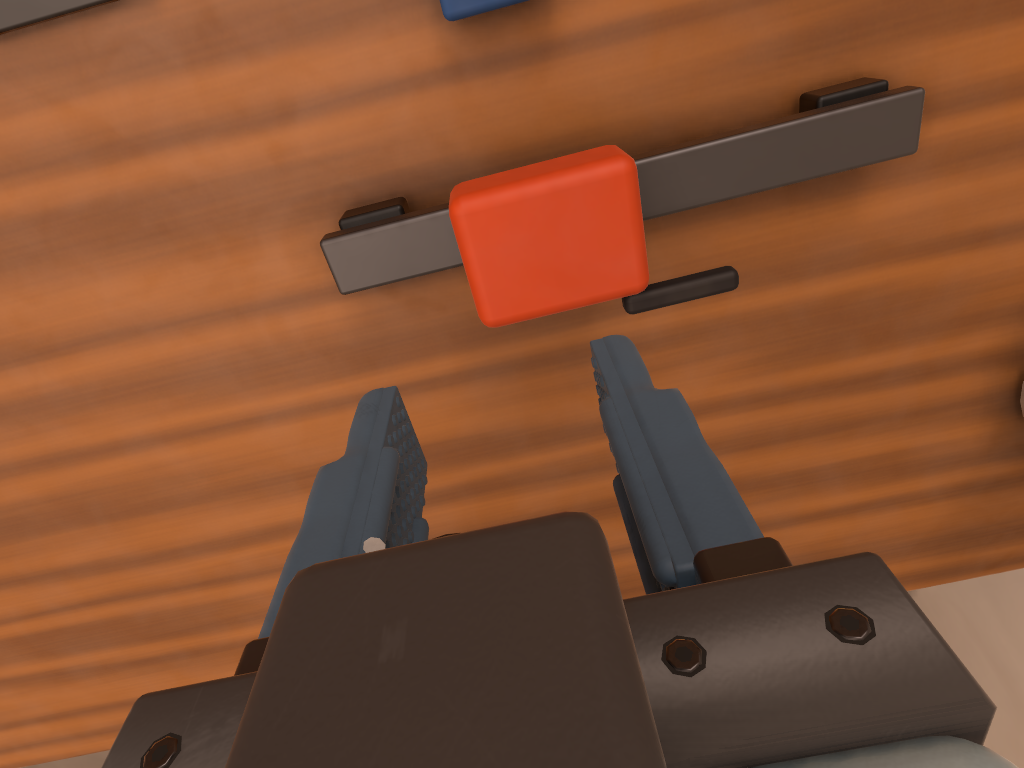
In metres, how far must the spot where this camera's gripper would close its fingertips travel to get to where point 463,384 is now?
0.275

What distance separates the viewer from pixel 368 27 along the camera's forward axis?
31.2 centimetres

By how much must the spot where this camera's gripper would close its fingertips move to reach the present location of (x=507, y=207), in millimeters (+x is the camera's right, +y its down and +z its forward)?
(0, -87, 109)

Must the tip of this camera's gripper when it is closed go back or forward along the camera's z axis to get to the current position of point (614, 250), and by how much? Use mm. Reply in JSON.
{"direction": "forward", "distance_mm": 123}

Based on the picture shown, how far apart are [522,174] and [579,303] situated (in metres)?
0.068

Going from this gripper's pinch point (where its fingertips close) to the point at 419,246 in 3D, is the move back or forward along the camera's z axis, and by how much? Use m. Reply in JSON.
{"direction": "forward", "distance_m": 0.177}

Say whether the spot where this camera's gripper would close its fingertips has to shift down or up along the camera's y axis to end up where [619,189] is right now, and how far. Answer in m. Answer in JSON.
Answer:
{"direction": "up", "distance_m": 0.095}

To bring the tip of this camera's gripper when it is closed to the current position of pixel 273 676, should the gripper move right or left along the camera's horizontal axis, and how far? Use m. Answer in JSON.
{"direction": "left", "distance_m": 0.017}

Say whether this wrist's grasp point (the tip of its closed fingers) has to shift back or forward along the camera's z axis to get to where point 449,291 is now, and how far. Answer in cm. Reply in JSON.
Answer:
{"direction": "forward", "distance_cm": 23.5}

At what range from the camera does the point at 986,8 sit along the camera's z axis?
326mm

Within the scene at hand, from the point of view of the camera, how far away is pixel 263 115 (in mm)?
331

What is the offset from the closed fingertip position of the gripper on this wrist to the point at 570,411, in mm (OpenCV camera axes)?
(47, 15, 292)

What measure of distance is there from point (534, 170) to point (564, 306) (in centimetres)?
6.7

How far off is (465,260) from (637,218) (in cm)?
8.4

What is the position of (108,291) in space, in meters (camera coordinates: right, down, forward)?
(-0.262, -0.060, 0.378)

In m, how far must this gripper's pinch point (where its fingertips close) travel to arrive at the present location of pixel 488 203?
0.140

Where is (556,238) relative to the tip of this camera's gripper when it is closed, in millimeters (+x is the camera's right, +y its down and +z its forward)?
(23, -75, 118)

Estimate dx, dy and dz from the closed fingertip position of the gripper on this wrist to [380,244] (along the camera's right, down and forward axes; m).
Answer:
(-0.073, -0.086, 0.175)

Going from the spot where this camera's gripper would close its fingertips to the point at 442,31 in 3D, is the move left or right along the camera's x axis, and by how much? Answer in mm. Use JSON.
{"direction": "left", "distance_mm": 35}

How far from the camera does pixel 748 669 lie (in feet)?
0.199
